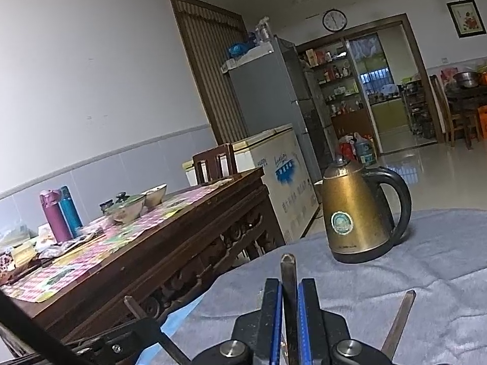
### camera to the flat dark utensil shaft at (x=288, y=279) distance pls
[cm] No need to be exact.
12

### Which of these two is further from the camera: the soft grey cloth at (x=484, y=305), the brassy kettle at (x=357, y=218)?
brassy kettle

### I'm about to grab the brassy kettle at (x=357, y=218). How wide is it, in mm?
196

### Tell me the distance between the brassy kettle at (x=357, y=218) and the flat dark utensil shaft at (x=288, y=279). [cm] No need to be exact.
55

